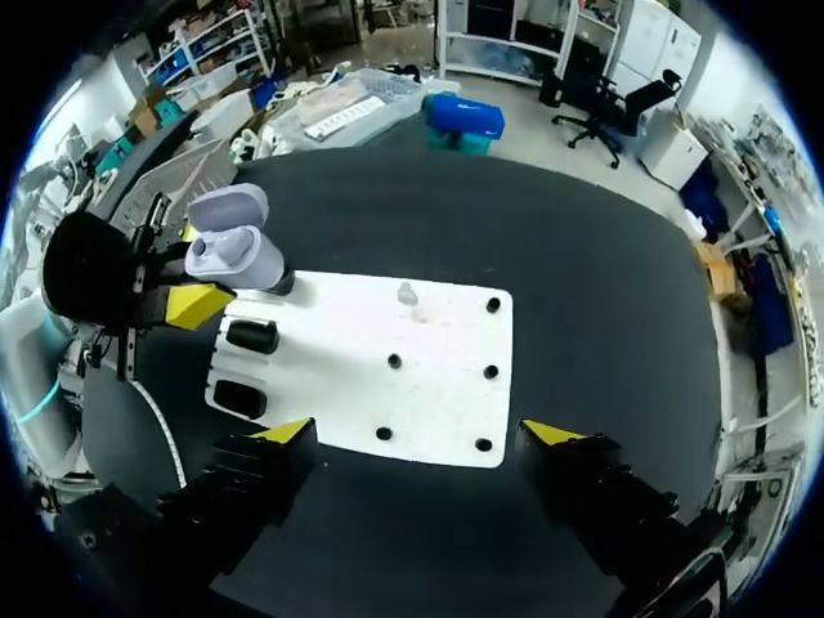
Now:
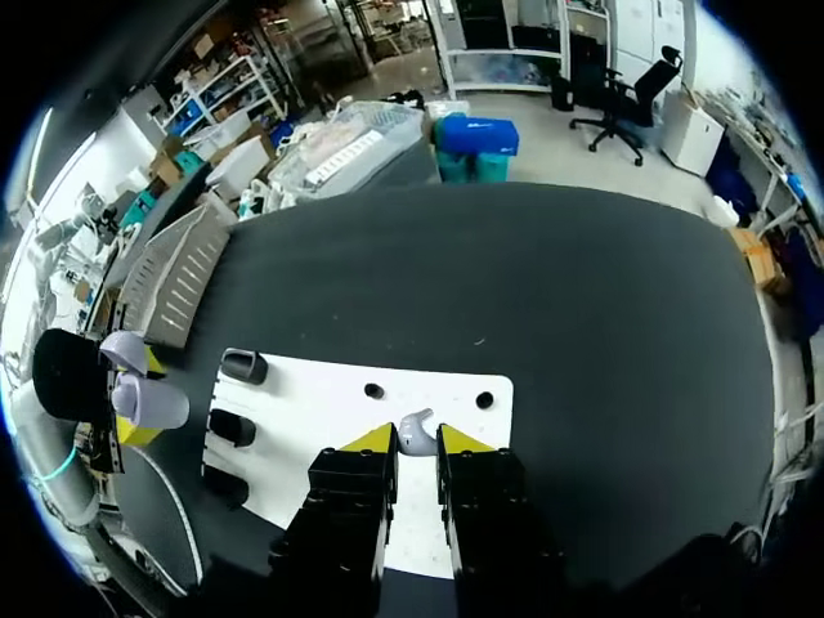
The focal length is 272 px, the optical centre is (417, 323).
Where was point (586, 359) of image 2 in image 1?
[564, 292]
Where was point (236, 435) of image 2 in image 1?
[265, 341]
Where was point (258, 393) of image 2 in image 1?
[280, 305]
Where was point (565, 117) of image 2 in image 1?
[550, 112]
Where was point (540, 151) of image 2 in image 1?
[518, 139]
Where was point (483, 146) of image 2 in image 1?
[469, 126]
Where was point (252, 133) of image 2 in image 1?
[237, 87]
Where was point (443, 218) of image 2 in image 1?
[455, 177]
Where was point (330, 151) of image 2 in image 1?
[327, 110]
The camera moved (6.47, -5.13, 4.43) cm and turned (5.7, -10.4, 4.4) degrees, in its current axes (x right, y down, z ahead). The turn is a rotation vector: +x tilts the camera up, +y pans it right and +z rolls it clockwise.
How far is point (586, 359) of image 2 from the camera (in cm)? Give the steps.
In image 1: (564, 292)
Lens distortion: too large to triangulate
Estimated depth ~ 18.3 cm
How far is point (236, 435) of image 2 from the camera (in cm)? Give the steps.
In image 1: (265, 341)
Lens distortion: too large to triangulate
Estimated depth ~ 18.1 cm
